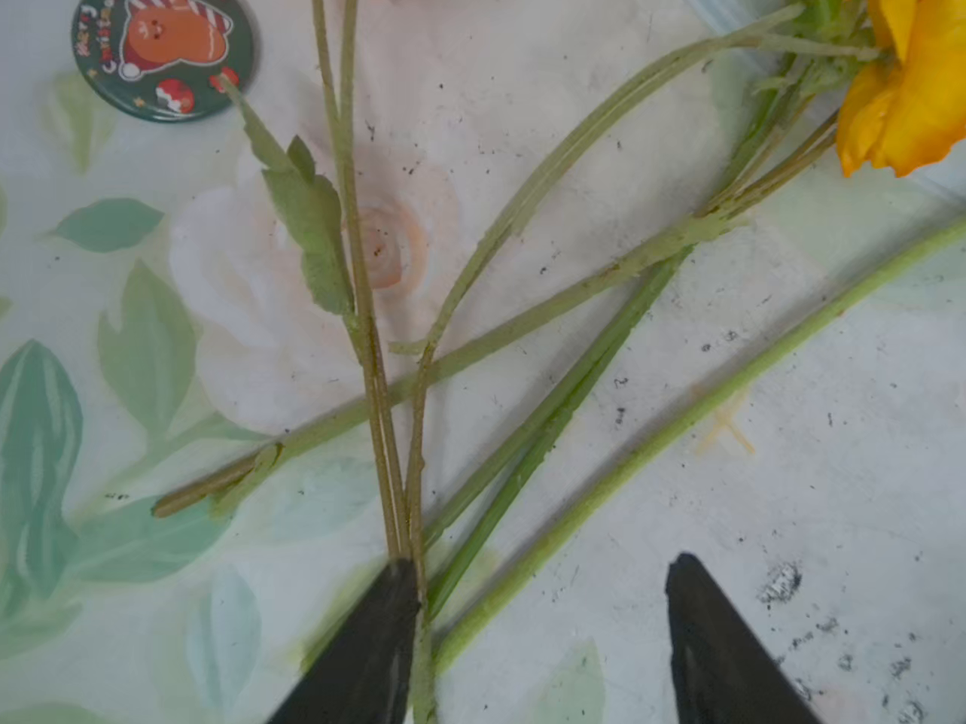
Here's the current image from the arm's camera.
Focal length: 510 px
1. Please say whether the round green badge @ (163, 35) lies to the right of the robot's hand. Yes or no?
no
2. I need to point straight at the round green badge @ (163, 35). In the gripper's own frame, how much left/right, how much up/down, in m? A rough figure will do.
left by 0.12m and up by 0.09m
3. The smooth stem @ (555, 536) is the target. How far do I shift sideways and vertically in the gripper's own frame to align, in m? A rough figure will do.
right by 0.01m and down by 0.05m
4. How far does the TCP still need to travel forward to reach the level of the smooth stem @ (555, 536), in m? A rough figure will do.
0.06m
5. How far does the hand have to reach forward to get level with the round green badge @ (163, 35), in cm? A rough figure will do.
12cm
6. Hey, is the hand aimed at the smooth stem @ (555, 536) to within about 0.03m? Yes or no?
no
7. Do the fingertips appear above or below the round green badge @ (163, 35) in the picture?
below
